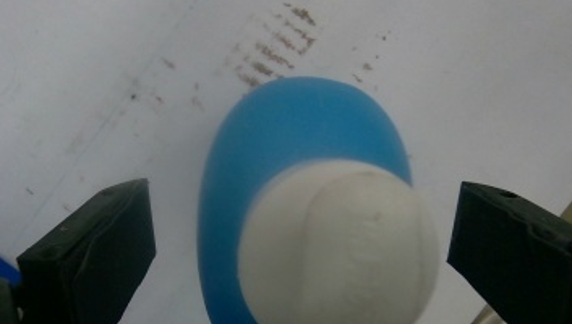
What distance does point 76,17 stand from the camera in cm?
22.0

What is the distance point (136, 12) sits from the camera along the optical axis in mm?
225

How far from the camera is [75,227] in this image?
69 millimetres

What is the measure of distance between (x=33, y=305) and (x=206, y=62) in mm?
197

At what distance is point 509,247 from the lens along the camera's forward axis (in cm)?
7.9

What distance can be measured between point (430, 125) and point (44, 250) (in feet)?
0.806

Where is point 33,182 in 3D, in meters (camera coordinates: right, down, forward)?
(-0.168, 0.013, 0.222)

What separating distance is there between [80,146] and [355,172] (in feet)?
0.748

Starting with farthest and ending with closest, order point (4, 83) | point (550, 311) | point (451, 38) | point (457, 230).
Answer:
point (451, 38)
point (4, 83)
point (457, 230)
point (550, 311)

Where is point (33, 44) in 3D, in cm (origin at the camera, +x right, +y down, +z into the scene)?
(-16.3, -7.6, 21.8)

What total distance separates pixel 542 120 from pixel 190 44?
255 millimetres

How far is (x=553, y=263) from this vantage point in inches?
2.68

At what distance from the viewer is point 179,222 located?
0.236 meters

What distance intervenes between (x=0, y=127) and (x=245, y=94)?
16.1cm

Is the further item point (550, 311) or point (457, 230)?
point (457, 230)

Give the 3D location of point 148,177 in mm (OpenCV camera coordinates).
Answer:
(-93, 10, 232)

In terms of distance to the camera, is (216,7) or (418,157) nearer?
(216,7)

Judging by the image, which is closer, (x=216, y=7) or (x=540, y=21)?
(x=216, y=7)

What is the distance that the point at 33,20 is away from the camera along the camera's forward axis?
21.7cm

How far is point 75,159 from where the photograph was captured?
0.225 meters

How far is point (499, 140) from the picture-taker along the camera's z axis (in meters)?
0.262

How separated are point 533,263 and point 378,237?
46mm

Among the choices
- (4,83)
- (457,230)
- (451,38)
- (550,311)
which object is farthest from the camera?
(451,38)
